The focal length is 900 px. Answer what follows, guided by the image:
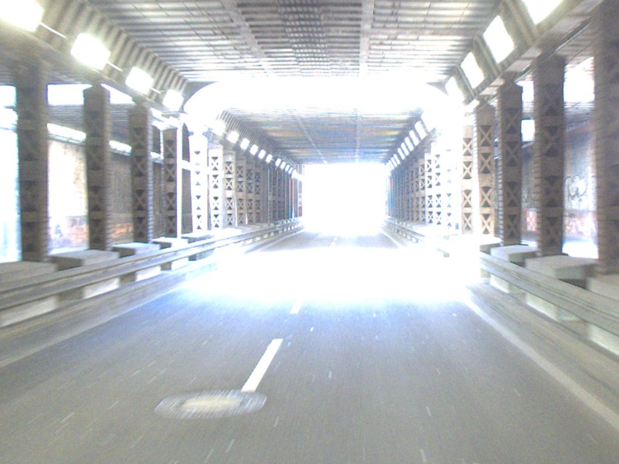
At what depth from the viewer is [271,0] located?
1469 centimetres

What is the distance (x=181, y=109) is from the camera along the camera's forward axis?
78.5 feet

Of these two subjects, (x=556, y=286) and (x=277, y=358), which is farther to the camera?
(x=556, y=286)

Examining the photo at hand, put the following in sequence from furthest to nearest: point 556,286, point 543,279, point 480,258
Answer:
point 480,258 > point 543,279 > point 556,286

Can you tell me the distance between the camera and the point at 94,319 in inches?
525

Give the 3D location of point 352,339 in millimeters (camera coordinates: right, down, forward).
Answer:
(515, 1233, 10922)

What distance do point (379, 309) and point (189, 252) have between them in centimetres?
980

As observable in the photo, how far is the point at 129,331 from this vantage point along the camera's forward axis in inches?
494

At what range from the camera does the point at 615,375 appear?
7.42m

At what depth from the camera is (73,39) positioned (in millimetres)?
14668

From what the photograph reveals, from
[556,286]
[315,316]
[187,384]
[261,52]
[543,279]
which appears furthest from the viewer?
[261,52]

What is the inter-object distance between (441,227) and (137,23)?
16074mm

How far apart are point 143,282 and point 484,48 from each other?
26.4ft

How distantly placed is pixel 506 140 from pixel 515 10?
10.7ft

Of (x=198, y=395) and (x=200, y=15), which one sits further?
(x=200, y=15)

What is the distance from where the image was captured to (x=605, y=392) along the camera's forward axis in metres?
7.44

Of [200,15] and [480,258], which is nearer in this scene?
[200,15]

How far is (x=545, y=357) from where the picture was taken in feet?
31.3

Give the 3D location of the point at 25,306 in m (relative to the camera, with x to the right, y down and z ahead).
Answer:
(-3.58, 0.89, 11.75)

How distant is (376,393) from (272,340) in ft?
11.6

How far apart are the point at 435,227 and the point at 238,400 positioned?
80.8ft

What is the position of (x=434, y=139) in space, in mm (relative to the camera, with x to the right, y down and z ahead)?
(4269, -3003, 30404)

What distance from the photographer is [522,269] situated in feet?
42.3
